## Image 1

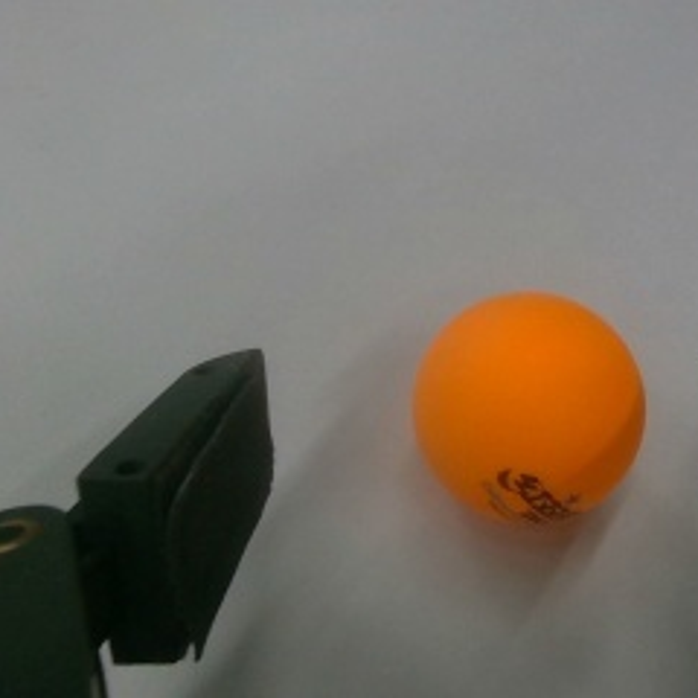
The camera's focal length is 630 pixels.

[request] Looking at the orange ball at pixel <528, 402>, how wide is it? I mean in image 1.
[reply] 4 cm.
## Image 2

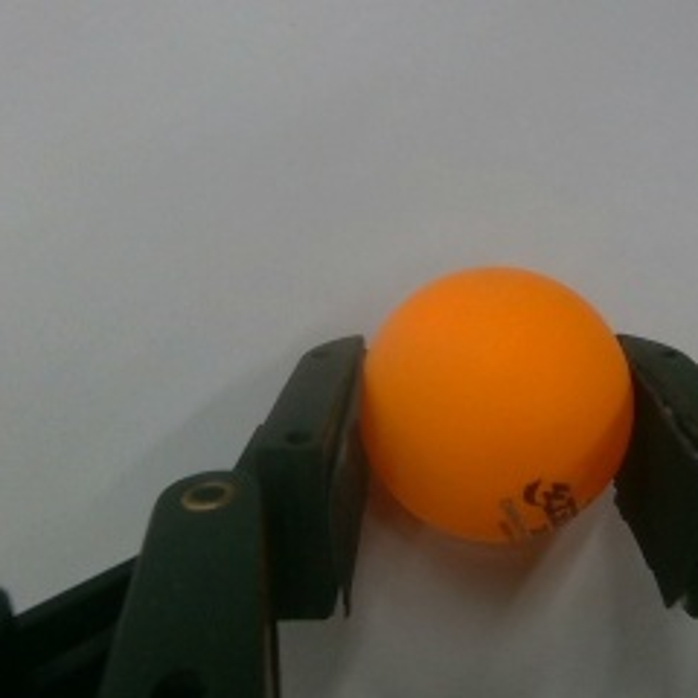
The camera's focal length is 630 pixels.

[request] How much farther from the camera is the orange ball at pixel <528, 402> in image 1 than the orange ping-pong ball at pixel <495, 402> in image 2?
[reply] 3 cm.
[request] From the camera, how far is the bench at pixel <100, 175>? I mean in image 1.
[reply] 16 cm.
